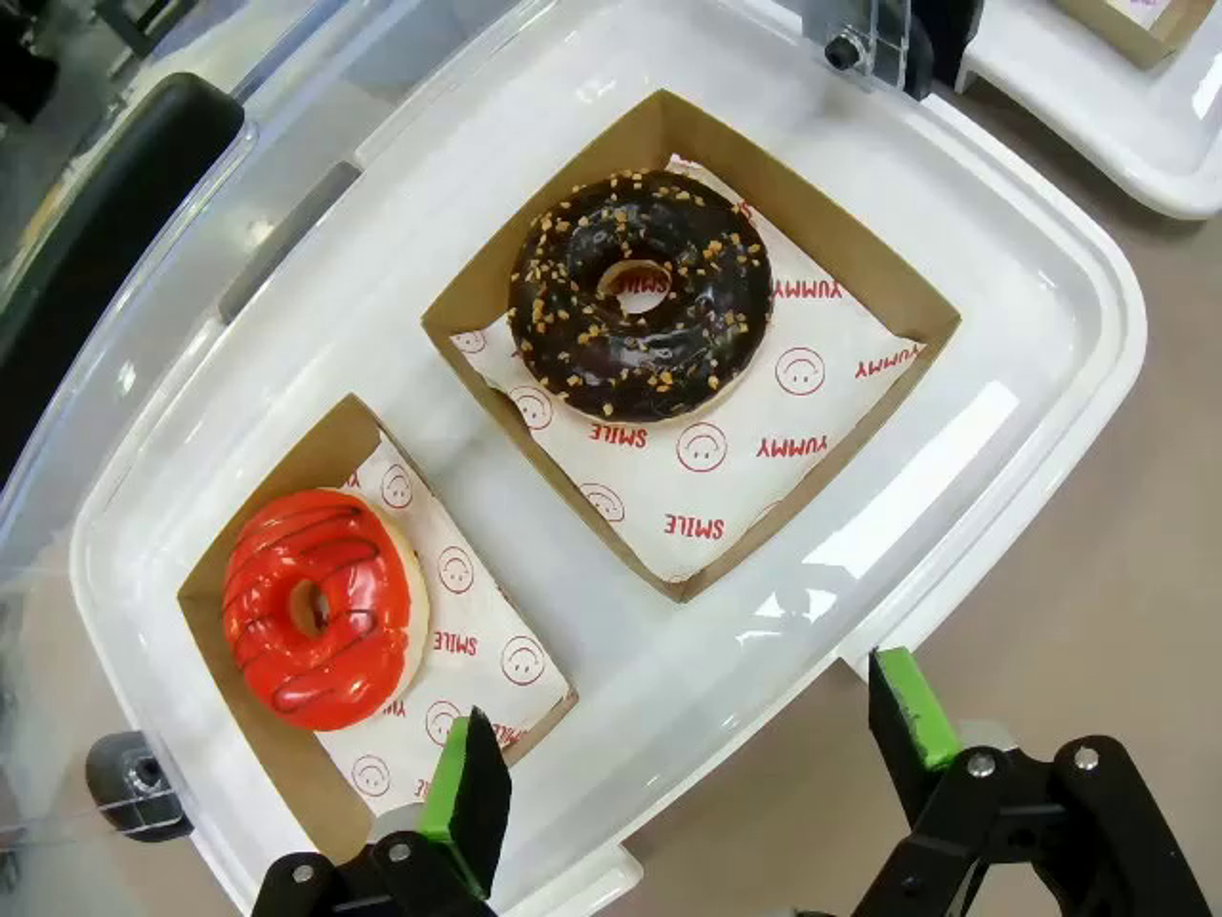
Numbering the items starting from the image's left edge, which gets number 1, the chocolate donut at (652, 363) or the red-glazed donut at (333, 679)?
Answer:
the red-glazed donut
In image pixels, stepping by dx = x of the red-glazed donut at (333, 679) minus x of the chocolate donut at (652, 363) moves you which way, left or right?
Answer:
left
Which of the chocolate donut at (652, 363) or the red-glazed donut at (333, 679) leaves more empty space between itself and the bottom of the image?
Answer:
the chocolate donut
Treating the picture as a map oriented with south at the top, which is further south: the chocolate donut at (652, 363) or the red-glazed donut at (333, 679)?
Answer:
the chocolate donut
